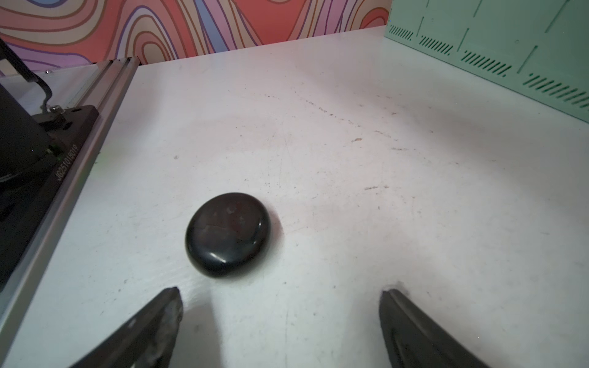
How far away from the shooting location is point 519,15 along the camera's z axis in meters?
0.218

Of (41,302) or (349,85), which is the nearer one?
(41,302)

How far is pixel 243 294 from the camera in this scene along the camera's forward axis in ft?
0.347

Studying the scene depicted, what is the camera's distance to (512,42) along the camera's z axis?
0.228m

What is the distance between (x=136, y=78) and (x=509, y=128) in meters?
0.472

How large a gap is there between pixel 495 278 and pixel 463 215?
1.49 inches

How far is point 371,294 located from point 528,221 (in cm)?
11.4

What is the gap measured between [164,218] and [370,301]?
0.438 feet

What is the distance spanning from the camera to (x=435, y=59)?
316 millimetres

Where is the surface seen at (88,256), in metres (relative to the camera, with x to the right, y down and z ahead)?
(-0.119, 0.041, 0.125)

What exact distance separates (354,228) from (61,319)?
0.161m

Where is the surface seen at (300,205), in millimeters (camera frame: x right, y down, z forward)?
(11, 14, 142)

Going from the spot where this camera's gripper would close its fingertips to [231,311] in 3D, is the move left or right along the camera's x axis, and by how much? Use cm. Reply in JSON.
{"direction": "left", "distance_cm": 2.7}

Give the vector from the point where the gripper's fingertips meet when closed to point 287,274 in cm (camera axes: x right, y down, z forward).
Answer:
(0.1, -0.5, 1.6)

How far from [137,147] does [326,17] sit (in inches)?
18.41

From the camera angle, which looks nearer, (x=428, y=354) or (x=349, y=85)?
(x=428, y=354)

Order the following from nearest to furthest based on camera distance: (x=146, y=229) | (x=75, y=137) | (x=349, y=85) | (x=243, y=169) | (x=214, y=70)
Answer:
(x=146, y=229) < (x=243, y=169) < (x=75, y=137) < (x=349, y=85) < (x=214, y=70)

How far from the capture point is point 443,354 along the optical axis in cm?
6.0

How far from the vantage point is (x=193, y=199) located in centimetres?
14.9

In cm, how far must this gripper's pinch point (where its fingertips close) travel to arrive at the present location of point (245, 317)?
2.2

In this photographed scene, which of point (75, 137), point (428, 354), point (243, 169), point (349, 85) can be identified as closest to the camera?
point (428, 354)

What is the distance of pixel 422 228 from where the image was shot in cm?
12.7

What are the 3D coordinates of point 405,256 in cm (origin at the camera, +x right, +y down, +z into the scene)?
(6.8, 3.8, 11.6)

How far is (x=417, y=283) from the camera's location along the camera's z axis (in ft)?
0.349

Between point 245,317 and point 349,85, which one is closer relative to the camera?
point 245,317

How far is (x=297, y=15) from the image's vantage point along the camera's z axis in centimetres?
43.7

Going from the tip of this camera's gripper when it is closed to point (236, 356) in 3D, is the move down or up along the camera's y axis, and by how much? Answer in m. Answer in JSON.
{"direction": "down", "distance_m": 0.019}
